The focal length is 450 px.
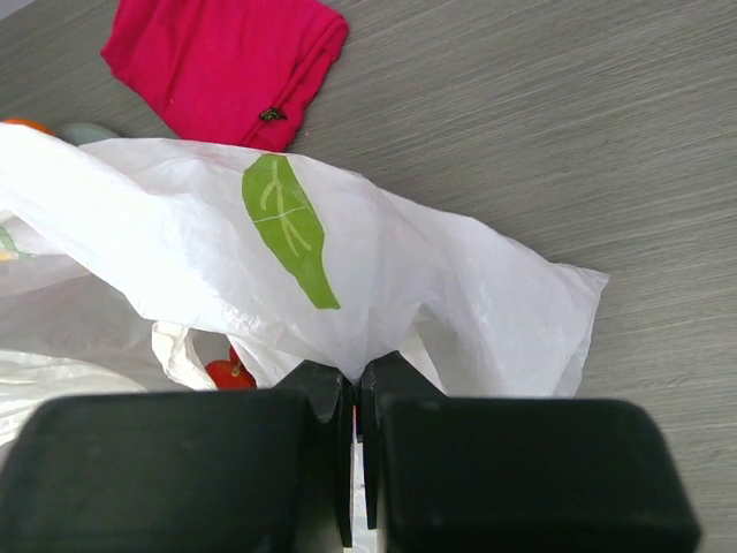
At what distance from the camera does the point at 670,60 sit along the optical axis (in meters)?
0.308

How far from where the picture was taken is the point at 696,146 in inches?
11.82

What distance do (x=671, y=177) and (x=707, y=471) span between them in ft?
0.639

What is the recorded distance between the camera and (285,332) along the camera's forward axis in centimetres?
10.3

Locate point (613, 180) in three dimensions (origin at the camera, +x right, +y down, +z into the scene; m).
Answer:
(0.171, -0.067, 0.315)

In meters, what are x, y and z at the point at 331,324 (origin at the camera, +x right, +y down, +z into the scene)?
(-0.009, 0.012, 0.109)

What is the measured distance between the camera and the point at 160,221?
108 millimetres

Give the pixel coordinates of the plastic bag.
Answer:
(438,288)

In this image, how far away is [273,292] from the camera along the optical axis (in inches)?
4.21

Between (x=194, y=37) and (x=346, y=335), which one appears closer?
(x=346, y=335)

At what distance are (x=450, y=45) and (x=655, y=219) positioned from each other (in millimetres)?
202

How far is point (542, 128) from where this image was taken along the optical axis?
33.2 centimetres

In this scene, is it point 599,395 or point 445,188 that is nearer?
point 599,395

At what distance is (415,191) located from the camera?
0.361 meters

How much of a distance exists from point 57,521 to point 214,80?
438mm

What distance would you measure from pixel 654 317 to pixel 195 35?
0.445 m

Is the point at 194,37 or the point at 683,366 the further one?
the point at 194,37

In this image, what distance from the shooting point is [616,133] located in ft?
1.037
